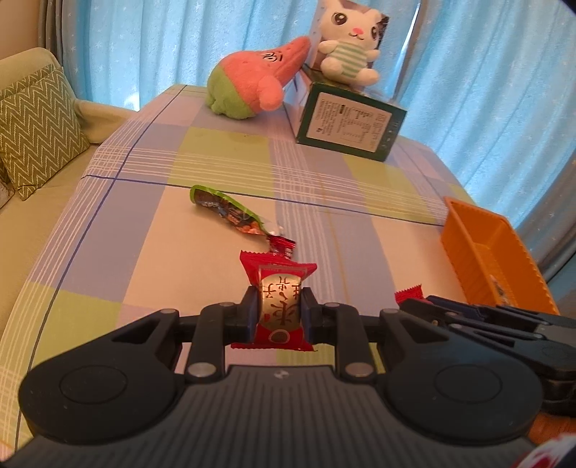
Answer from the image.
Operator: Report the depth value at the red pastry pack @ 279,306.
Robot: approx. 5.5in
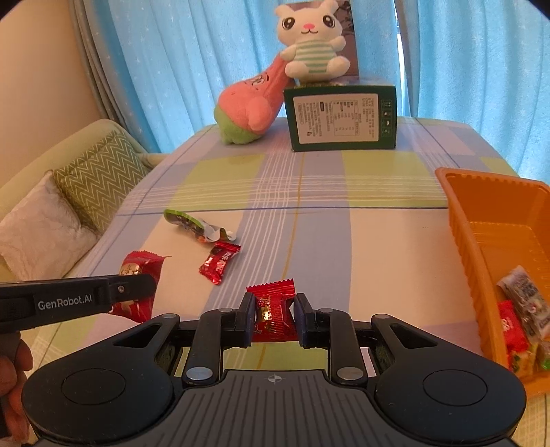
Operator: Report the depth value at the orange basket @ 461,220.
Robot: approx. 7.9in
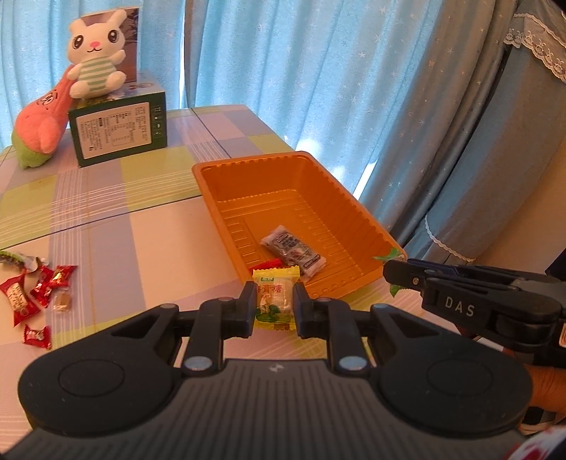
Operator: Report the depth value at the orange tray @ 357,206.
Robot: approx. 15.1in
